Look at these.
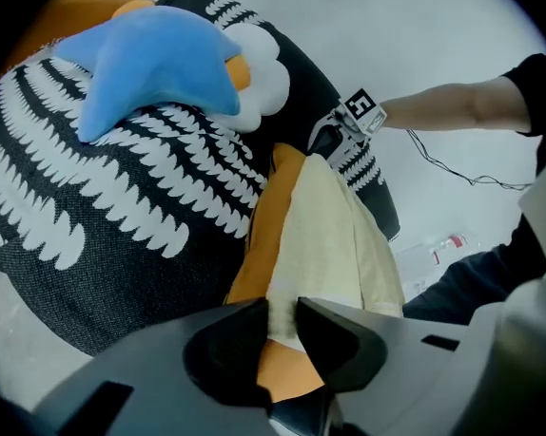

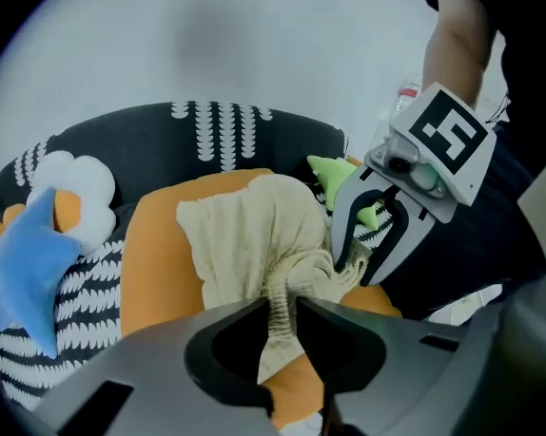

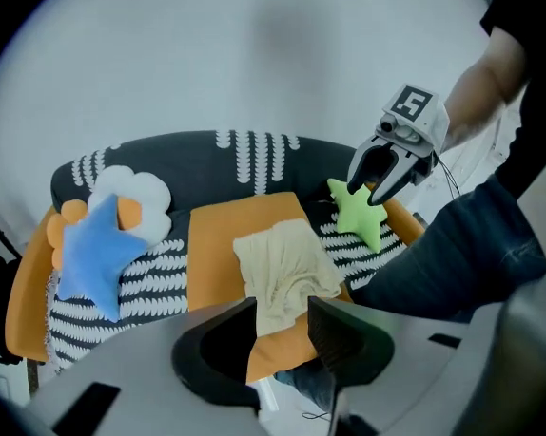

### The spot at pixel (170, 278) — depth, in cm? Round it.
As far as I can tell, the spot at pixel (170, 278) is 35 cm from the camera.

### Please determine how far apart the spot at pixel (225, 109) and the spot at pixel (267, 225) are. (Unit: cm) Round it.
As the crow flies, the spot at pixel (225, 109) to the spot at pixel (267, 225) is 42 cm.

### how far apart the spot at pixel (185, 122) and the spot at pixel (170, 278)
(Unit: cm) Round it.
Measured in 3D, the distance from the spot at pixel (185, 122) to the spot at pixel (170, 278) is 51 cm.

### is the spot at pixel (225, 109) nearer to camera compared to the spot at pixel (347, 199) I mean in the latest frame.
yes

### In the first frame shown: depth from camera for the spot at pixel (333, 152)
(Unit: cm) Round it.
The distance between the lens and the spot at pixel (333, 152) is 33 cm.

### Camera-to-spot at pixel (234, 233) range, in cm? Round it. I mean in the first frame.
Along the camera's viewing axis, the spot at pixel (234, 233) is 20 cm out.

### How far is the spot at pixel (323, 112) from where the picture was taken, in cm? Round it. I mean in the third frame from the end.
The camera is separated from the spot at pixel (323, 112) by 39 cm.

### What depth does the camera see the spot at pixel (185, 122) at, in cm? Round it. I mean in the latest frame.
The spot at pixel (185, 122) has a depth from the camera of 41 cm.

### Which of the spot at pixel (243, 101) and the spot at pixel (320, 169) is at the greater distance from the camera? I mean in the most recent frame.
Of the two, the spot at pixel (243, 101) and the spot at pixel (320, 169), the farther is the spot at pixel (320, 169).

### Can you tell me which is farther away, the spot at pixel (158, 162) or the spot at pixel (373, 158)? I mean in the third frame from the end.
Comparing how far the spot at pixel (158, 162) and the spot at pixel (373, 158) are from the camera, the farther is the spot at pixel (373, 158).

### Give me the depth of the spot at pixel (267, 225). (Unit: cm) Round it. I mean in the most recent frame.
The distance between the lens and the spot at pixel (267, 225) is 43 cm.

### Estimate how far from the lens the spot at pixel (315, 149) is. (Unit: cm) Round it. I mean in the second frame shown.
The spot at pixel (315, 149) sits 59 cm from the camera.

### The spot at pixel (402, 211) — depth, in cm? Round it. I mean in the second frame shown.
Relative to the camera, the spot at pixel (402, 211) sits at a depth of 11 cm.

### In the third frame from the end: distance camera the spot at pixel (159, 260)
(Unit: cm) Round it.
The spot at pixel (159, 260) sits 12 cm from the camera.

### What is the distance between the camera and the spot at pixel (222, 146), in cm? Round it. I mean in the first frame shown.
From the lens, the spot at pixel (222, 146) is about 25 cm away.

